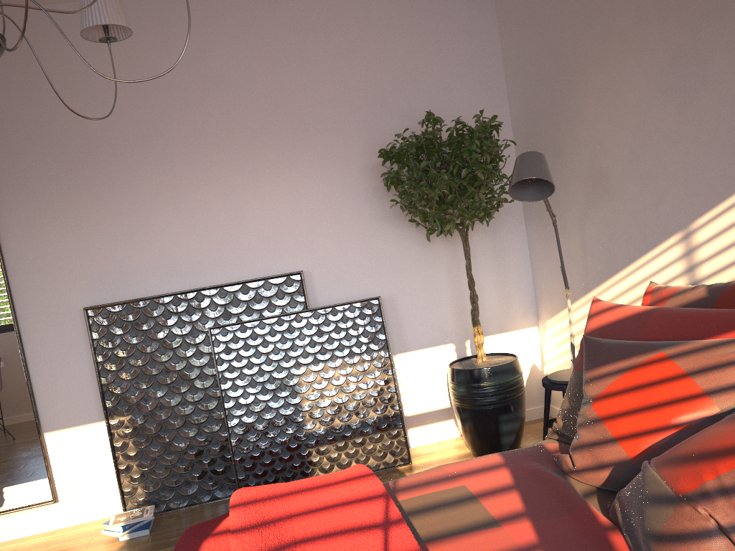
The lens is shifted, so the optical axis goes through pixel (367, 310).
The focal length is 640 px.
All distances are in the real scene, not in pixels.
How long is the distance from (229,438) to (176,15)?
2436 mm

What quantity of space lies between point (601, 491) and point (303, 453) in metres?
2.10

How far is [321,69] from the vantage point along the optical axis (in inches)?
150

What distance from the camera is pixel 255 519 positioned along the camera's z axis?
1.77 meters

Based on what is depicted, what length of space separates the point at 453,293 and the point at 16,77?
2807mm

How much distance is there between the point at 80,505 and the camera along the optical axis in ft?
12.2

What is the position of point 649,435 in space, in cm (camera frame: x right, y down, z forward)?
(80, 35, 181)

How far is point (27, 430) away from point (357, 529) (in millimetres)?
2726

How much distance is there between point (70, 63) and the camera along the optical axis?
11.6ft

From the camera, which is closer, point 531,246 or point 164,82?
point 164,82

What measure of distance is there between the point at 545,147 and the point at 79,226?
272cm

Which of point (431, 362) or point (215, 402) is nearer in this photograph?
point (215, 402)

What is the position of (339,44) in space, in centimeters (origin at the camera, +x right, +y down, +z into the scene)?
(-17, -161, 383)

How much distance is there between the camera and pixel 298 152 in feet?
12.6

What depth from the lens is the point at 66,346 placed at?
3.64m

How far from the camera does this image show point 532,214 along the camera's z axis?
4.03 m

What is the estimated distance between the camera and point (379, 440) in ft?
12.4

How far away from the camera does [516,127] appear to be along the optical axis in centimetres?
402

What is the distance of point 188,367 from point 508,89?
262cm

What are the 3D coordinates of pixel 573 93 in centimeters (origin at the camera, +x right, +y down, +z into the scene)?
(108, -114, 334)

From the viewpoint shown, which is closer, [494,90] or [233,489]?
[233,489]
